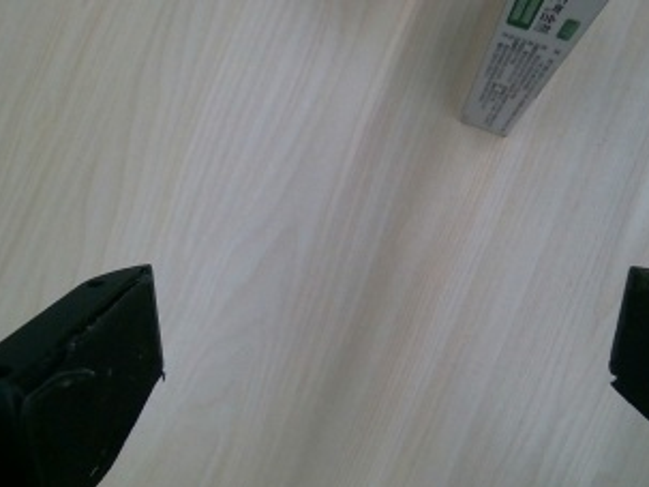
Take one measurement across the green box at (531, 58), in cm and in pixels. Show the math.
Physical span ≈ 2.8 cm
Edge pixels: (495, 31), (552, 74)
Span in the image = sqrt((552 - 495)^2 + (74 - 31)^2) = 71 px
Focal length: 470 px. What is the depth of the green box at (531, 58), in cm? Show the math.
Depth = focal length * physical span / span in the image = 470 * 2.8 / 71 = 18.5 cm
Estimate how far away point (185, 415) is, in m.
0.268
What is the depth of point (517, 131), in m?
0.255
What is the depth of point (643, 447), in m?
0.233
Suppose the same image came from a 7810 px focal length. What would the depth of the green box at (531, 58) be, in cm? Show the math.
Depth = focal length * physical span / span in the image = 7810 * 2.8 / 71 = 308.0 cm
